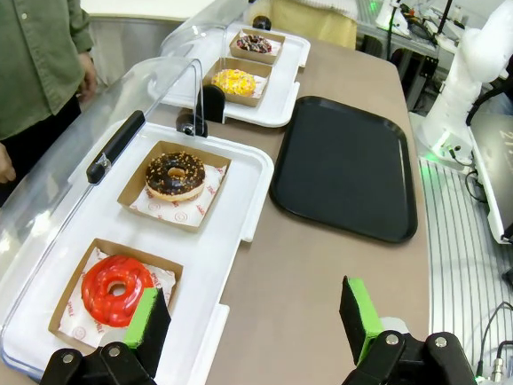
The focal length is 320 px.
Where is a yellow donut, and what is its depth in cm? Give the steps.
Location: (233, 82)
Edge pixels: (212, 79), (254, 85)
Apparent size = √((254 − 212)² + (85 − 79)²) = 42 px
Physical size ≈ 9.2 cm
Depth = focal length × physical size ÷ apparent size = 320 × 9.2 ÷ 42 = 70.1 cm
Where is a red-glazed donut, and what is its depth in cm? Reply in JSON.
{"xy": [109, 309], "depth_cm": 33.9}
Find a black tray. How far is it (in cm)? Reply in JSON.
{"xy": [344, 176], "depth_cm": 55.8}
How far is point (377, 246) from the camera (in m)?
0.468
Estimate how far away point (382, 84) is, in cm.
80.4
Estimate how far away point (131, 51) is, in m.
1.183
